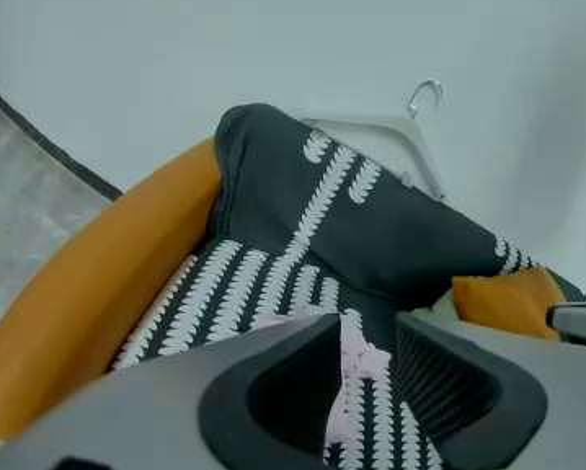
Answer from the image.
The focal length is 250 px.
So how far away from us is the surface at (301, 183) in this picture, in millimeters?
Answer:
roughly 503 millimeters
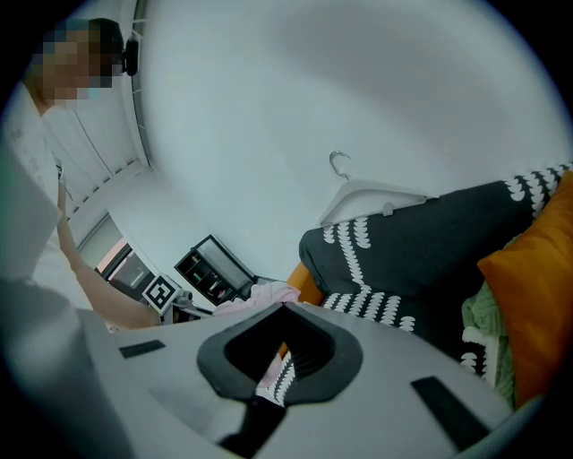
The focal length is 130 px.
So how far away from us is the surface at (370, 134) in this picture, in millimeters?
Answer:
roughly 240 millimeters
